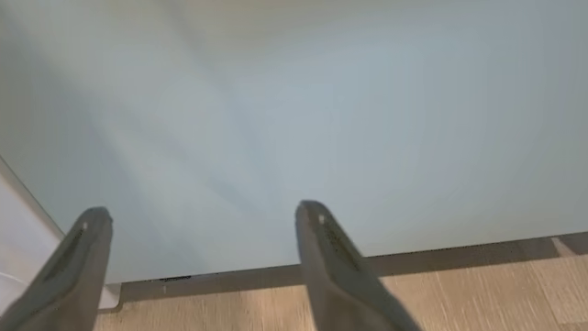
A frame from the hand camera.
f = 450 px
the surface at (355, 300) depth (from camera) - 8.3 cm
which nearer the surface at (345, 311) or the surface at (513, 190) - the surface at (345, 311)
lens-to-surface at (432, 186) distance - 30.2 cm
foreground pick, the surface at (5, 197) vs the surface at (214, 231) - the surface at (5, 197)
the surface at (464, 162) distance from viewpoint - 28.7 cm
